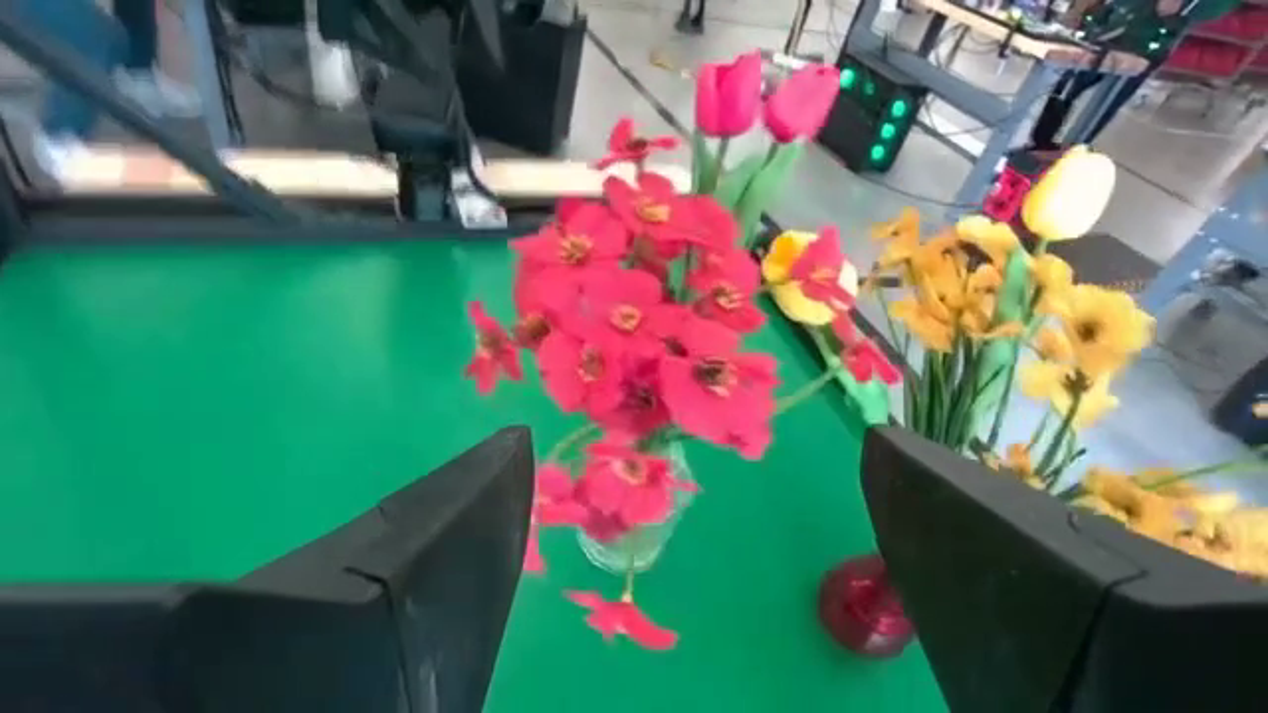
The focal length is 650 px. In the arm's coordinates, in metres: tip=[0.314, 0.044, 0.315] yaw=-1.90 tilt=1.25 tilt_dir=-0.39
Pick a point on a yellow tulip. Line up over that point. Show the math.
Yellow tulip: at (1066, 199)
Spot straight below the gripper: below the picture
Error right in the picture ≈ 0.205 m
Error up in the picture ≈ 0.213 m
Picture right, in the arm's axes = (cos(yaw), sin(yaw)) = (cos(-1.90), sin(-1.90)) = (-0.323, -0.946)
Picture up, in the arm's axes = (-sin(yaw), cos(yaw)) = (0.946, -0.323)
Move = error right · picture right + error up · picture up = 0.205 · (-0.323, -0.946) + 0.213 · (0.946, -0.323) = (0.135, -0.263) m
New position = tip + move = (0.314, 0.044) + (0.135, -0.263) = (0.449, -0.219) m
Distance to move = √(0.135² + (-0.263)²) = 0.296 m
Lined up to begin with (within 0.02 m)? 0.296 ≥ 0.02, so no
